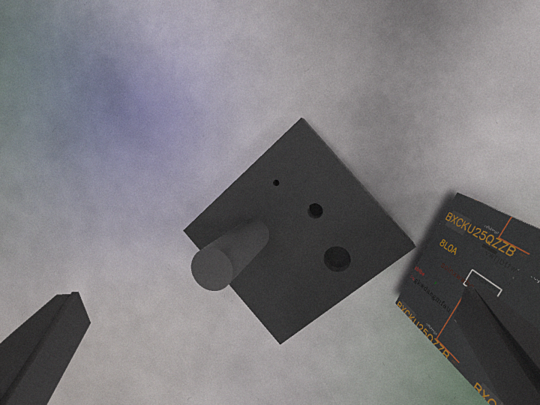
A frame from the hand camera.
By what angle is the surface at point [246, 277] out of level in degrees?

0°

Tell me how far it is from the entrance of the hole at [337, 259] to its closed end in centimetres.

0.9 centimeters

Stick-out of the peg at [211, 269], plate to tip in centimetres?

6.8 centimeters

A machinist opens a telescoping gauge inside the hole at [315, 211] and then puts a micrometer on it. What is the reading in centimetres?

1.0 centimeters

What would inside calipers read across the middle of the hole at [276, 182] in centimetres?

0.4 centimeters

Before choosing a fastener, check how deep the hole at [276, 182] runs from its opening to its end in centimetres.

0.8 centimeters

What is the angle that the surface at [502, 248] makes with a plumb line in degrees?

31°

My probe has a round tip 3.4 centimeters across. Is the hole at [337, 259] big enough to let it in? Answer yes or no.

No

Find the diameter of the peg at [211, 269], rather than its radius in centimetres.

2.2 centimeters

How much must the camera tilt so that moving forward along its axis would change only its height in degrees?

17°

